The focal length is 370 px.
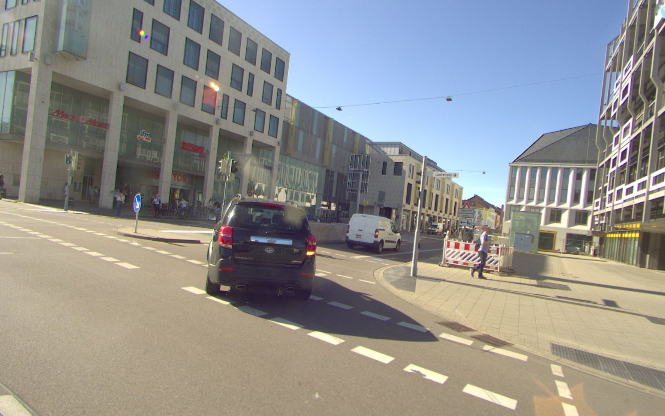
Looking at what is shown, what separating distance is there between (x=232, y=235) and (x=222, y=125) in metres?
37.3

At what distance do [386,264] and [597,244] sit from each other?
5437 centimetres

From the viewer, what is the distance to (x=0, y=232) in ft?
32.8

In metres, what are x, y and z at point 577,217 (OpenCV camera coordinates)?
(37.50, 1.46, 55.97)

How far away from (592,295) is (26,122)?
3403 centimetres

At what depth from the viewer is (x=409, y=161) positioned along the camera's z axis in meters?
71.5

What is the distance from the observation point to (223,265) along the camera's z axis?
545 cm

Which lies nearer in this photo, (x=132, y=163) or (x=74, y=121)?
(x=74, y=121)

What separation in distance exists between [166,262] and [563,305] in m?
9.82

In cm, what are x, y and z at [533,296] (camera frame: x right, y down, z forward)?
(546, 231, 989)

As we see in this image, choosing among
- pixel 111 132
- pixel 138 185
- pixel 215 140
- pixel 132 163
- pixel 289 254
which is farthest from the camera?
pixel 138 185

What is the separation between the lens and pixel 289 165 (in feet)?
183

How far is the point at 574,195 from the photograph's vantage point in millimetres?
56355

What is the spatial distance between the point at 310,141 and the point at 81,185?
32839 millimetres

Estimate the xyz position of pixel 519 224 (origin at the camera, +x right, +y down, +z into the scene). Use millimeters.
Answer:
(19964, 1692, 39187)

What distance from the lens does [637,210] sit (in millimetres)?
20372

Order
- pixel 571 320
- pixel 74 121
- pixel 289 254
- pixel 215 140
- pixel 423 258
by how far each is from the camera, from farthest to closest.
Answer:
1. pixel 215 140
2. pixel 74 121
3. pixel 423 258
4. pixel 571 320
5. pixel 289 254

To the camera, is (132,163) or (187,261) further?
(132,163)

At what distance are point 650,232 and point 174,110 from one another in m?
42.7

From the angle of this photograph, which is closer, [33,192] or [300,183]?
[33,192]

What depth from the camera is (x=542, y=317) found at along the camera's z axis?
7.67 m

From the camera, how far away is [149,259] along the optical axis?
29.0ft

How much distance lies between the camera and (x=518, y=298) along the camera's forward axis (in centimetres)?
948
